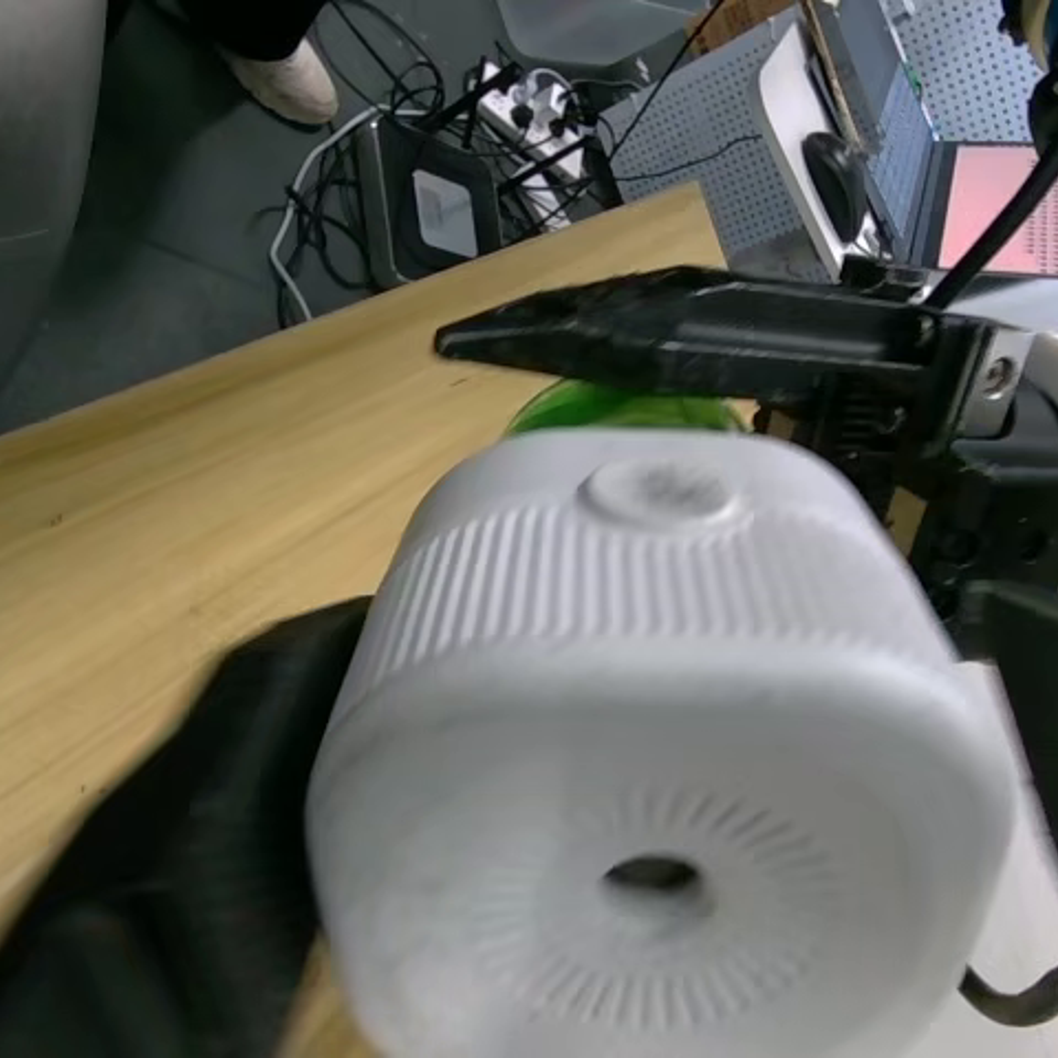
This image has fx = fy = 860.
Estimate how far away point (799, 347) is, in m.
0.124
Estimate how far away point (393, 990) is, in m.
0.074
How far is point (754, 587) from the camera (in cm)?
6.8
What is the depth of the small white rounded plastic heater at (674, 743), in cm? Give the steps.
True span ≈ 5.2 cm
Endpoints: (325, 743), (1006, 743)
Span in pixels = 1006 - 325 = 681 px
Depth = focal length × true span / span in pixels = 860 × 5.2 / 681 = 6.6 cm
